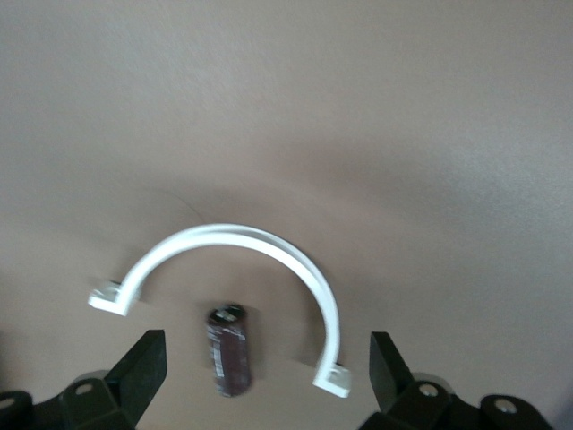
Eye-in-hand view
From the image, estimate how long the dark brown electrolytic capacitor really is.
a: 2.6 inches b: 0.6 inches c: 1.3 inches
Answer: a
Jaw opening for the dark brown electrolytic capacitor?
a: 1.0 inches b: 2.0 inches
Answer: a
